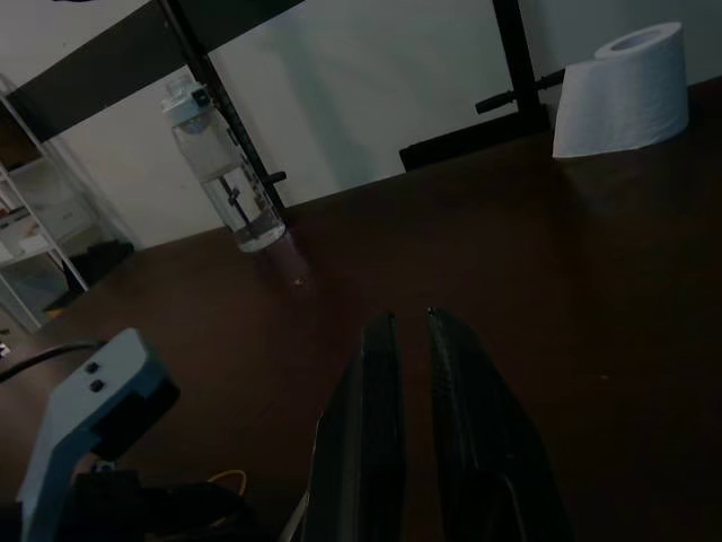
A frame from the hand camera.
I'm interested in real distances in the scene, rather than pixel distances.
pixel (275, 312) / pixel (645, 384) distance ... 33 cm
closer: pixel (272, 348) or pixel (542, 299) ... Pixel (542, 299)
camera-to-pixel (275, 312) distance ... 46 cm
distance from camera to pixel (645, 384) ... 22 cm
